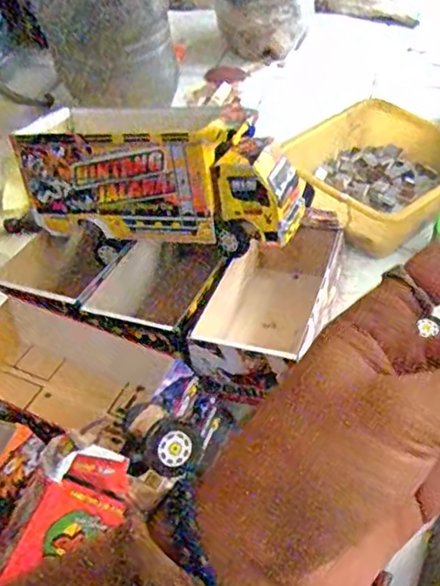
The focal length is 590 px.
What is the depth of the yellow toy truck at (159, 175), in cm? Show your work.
Edge pixels: (25, 191), (311, 187)
Physical span ~ 36.2 cm
Span in the image = sqrt((311 - 25)**2 + (191 - 187)**2) = 286 px
Depth = focal length * physical span / span in the image = 590 * 36.2 / 286 = 74.7 cm
